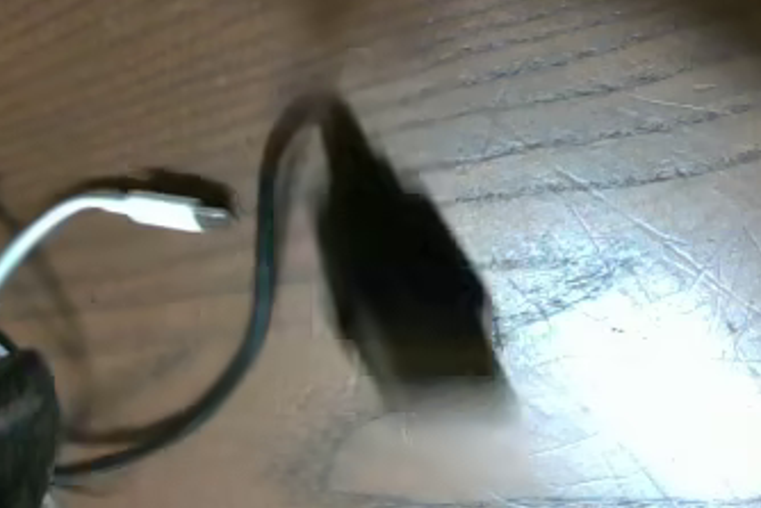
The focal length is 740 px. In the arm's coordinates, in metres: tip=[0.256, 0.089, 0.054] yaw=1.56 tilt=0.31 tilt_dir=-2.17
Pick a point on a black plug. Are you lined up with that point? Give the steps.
Black plug: pixel (411, 301)
Where the gripper would land: (494, 251)
Error right in the picture ≈ -0.019 m
Error up in the picture ≈ -0.014 m
Picture right, in the arm's axes = (cos(yaw), sin(yaw)) = (cos(1.56), sin(1.56)) = (0.011, 1.000)
Picture up, in the arm's axes = (-sin(yaw), cos(yaw)) = (-1.000, 0.011)
Move = error right × picture right + error up × picture up = -0.019 × (0.011, 1.000) + (-0.014) × (-1.000, 0.011) = (0.014, -0.019) m
Target = tip + move = (0.256, 0.089) + (0.014, -0.019) = (0.270, 0.070) m
Distance to move = √(0.014² + (-0.019)²) = 0.024 m
Lined up (within 0.02 m)? 0.024 ≥ 0.02, so no
